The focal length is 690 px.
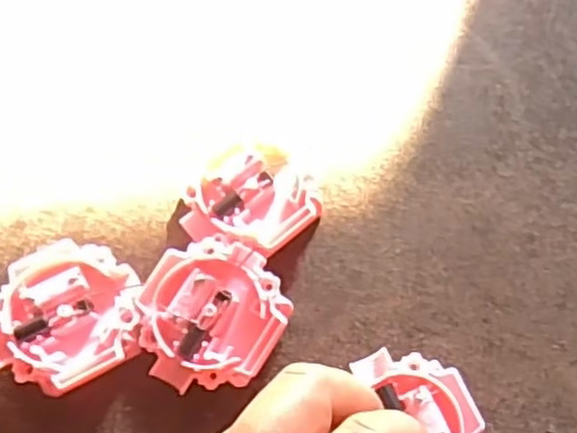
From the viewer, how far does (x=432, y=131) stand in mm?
294

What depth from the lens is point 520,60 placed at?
30.5 cm

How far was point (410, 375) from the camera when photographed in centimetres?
24.5

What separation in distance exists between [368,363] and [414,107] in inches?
4.52

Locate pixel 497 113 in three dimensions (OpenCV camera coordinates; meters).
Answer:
(0.093, -0.045, 0.295)

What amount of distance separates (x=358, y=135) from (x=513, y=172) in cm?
6.8

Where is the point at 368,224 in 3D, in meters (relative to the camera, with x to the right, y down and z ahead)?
(0.034, 0.004, 0.281)

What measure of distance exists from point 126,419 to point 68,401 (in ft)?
0.072

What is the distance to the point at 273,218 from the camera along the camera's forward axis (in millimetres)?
280

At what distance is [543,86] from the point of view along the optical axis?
0.979ft

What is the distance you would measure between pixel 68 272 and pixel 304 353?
92mm

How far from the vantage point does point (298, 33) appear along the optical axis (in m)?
0.322

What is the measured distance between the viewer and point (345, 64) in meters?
0.312

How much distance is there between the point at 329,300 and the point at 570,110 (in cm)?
13.7

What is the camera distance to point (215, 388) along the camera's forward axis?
252 mm

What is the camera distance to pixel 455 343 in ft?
0.852

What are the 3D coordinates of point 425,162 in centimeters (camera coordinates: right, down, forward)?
(5.9, -2.3, 28.9)
